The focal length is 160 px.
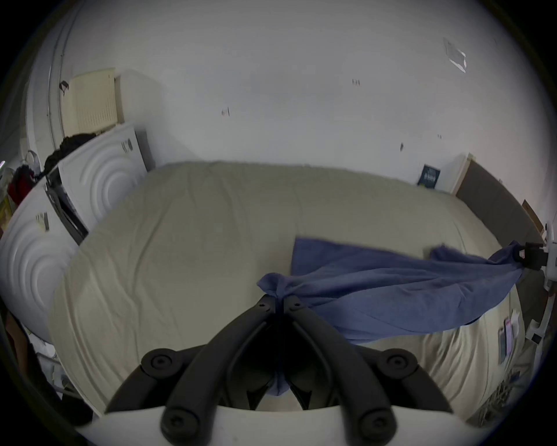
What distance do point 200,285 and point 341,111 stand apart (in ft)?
2.861

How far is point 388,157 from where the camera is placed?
0.742 metres

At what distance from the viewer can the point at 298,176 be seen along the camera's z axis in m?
0.675

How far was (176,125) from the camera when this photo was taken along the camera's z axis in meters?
0.723

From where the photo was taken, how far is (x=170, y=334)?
23.1 centimetres

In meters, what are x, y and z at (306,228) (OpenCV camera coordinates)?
(0.078, 0.012, 0.451)

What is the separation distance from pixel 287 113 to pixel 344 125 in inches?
11.15

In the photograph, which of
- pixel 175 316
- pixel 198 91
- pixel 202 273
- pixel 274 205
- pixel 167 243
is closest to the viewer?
pixel 175 316

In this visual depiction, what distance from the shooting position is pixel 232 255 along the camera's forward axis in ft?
1.237

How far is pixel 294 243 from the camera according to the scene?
0.409 metres

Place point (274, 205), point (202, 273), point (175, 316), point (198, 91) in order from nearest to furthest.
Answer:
1. point (175, 316)
2. point (202, 273)
3. point (274, 205)
4. point (198, 91)

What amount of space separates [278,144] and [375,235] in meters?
0.630

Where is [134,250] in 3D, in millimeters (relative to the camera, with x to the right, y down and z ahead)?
(-424, 79, 361)

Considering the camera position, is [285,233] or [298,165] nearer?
[285,233]

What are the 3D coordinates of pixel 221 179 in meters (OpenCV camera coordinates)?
(-0.236, -0.182, 0.639)

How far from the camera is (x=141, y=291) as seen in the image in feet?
0.925

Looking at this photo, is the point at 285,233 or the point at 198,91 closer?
the point at 285,233

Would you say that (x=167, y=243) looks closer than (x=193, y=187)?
Yes

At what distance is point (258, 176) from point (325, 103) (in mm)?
475

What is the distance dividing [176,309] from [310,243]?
0.347 metres

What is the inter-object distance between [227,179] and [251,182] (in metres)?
0.109

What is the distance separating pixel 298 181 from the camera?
641 mm

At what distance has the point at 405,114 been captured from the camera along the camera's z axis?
0.558 m
